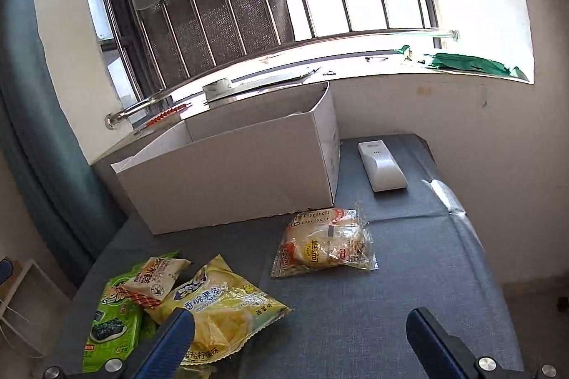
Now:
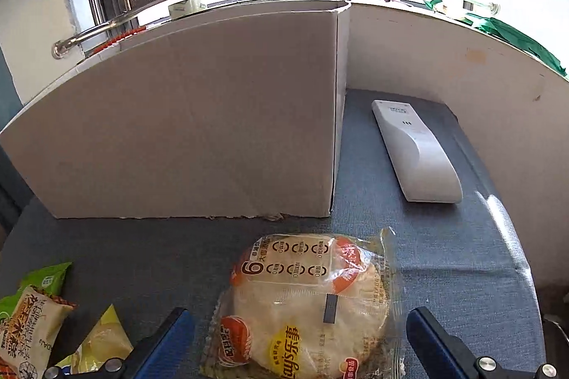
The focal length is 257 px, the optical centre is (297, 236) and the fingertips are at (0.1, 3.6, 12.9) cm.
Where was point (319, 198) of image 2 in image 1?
[325, 196]
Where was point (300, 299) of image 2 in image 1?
[317, 230]
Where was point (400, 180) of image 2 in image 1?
[371, 182]
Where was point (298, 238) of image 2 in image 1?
[315, 212]
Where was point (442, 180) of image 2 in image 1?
[393, 177]
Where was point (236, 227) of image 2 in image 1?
[285, 218]
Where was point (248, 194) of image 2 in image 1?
[289, 198]
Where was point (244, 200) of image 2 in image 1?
[288, 202]
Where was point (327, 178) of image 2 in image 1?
[325, 183]
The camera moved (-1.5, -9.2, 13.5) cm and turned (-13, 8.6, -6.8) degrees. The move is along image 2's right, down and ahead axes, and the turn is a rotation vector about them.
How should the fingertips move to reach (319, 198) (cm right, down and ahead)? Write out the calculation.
Same point in image 1: (325, 196)
Lens distortion: small
Corrected for the turn = (325, 196) rotated by (13, -8.6, 6.8) degrees = (295, 135)
Parallax in y = 135 - 198 = -63 px
Pixels from centre = 135 - 236 = -101 px
Depth = (focal length × move down - pixels from centre × move ahead) / parallax = (257 × (-9.2) - (-101) × 13.5) / (-63) = (-2364.4 - (-1363.5)) / (-63) = -1000.9 / (-63) = 15.9 cm
Right of the camera = (x - centre x) × depth / focal length = (319 - 297) × 15.9 / 257 = 1.4 cm
Down from the camera = (y - centre y) × depth / focal length = (198 - 236) × 15.9 / 257 = -2.4 cm
Offset = (right, down, depth) - fingertips = (1.4, -2.4, 15.9) - (0.1, 3.6, 12.9) = (1.3, -6.0, 3.0) cm
Is that point where the fingertips would close? no
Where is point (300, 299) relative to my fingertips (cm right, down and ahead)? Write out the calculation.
Same point in image 1: (317, 230)
Lens distortion: small
Corrected for the turn = (317, 230) rotated by (13, -8.6, 6.8) degrees = (282, 171)
Parallax in y = 171 - 299 = -128 px
Pixels from centre = 171 - 236 = -65 px
Depth = (focal length × move down - pixels from centre × move ahead) / parallax = (257 × (-9.2) - (-65) × 13.5) / (-128) = (-2364.4 - (-877.5)) / (-128) = -1486.9 / (-128) = 11.6 cm
Right of the camera = (x - centre x) × depth / focal length = (300 - 297) × 11.6 / 257 = 0.1 cm
Down from the camera = (y - centre y) × depth / focal length = (299 - 236) × 11.6 / 257 = 2.8 cm
Offset = (right, down, depth) - fingertips = (0.1, 2.8, 11.6) - (0.1, 3.6, 12.9) = (0.0, -0.8, -1.3) cm
Is that point where the fingertips would close? maybe
